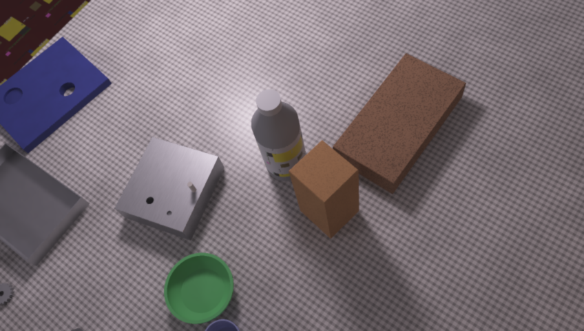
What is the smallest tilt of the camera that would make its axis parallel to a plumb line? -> about 27°
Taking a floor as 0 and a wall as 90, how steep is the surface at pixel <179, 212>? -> about 0°
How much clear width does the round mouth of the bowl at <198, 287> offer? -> about 8.5 centimeters
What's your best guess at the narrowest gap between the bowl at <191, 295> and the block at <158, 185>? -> about 3.0 centimeters
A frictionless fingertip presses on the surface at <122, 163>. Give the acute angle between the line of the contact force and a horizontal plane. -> about 90°
